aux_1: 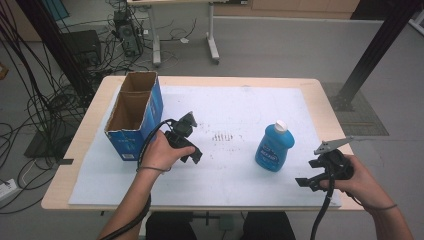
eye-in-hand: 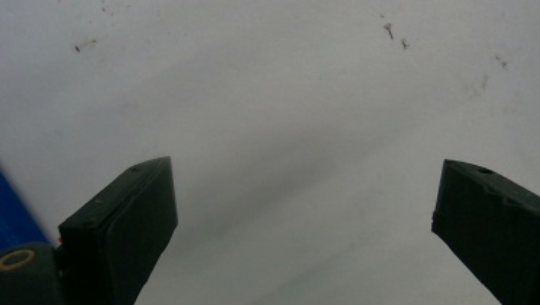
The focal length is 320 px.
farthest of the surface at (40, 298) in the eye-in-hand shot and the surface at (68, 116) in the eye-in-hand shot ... The surface at (68, 116) in the eye-in-hand shot
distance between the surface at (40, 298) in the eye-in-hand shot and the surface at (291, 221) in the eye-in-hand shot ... 11.6 cm
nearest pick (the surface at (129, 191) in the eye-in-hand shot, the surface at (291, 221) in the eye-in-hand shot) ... The surface at (129, 191) in the eye-in-hand shot
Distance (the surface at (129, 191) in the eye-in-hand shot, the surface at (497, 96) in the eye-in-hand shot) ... 17.4 cm
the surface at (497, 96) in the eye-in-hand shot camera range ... 15.7 cm
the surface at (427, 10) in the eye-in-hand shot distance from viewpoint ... 15.0 cm
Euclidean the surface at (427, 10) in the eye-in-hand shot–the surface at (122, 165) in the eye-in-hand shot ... 16.4 cm
